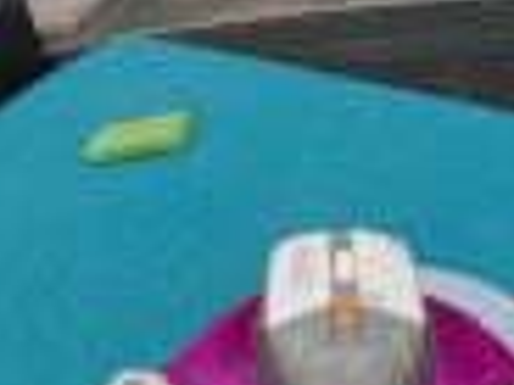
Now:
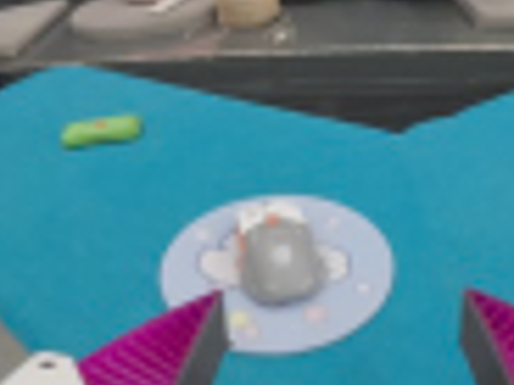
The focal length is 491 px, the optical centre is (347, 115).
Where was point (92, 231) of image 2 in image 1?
[103, 315]
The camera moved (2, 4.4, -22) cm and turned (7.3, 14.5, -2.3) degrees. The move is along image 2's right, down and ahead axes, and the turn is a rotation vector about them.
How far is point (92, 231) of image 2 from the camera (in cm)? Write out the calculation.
Same point in image 1: (103, 315)
Lens distortion: too large to triangulate
Depth by eye ~ 43.5 cm
